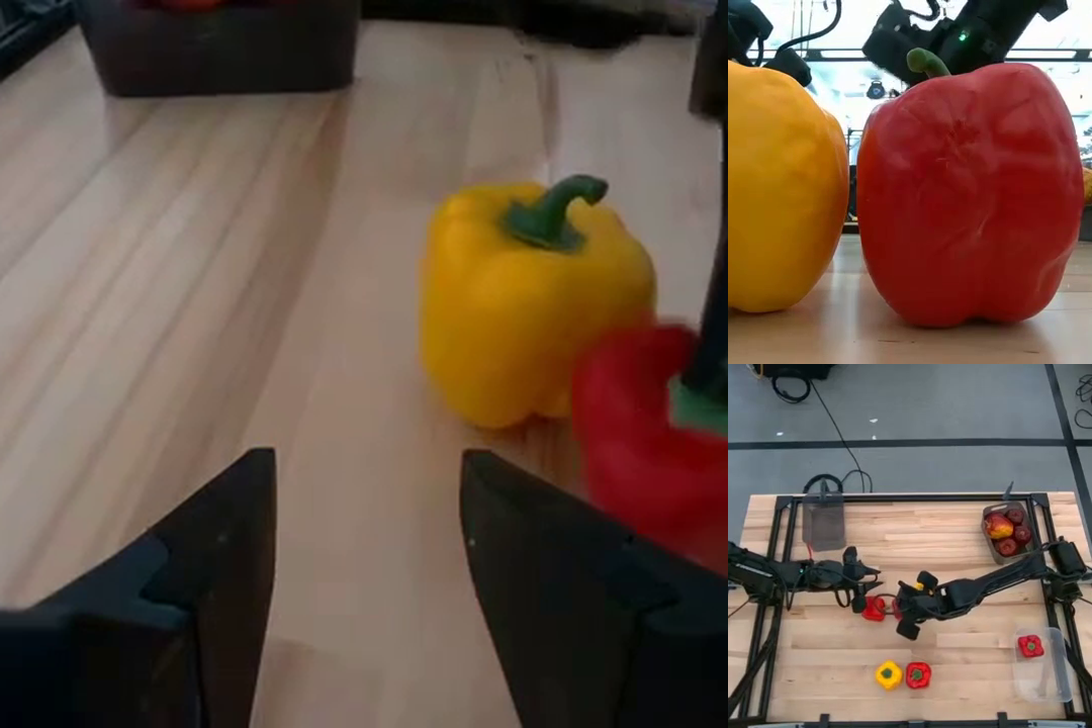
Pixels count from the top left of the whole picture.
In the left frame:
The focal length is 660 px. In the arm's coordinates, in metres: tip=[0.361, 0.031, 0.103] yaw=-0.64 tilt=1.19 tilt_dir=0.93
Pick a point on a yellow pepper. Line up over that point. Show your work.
Yellow pepper: at (526, 304)
Where the gripper would land: (359, 717)
Offset right in the picture ≈ 0.051 m
Offset up in the picture ≈ 0.086 m
Picture right, in the arm's axes = (cos(yaw), sin(yaw)) = (cos(-0.64), sin(-0.64)) = (0.802, -0.597)
Picture up, in the arm's axes = (-sin(yaw), cos(yaw)) = (0.597, 0.802)
Move = offset right × picture right + offset up × picture up = 0.051 × (0.802, -0.597) + 0.086 × (0.597, 0.802) = (0.092, 0.039) m
Target = tip + move = (0.361, 0.031) + (0.092, 0.039) = (0.453, 0.070) m
Distance to move = √(0.092² + 0.039²) = 0.100 m
Lined up already (within 0.02 m)? 0.100 ≥ 0.02, so no
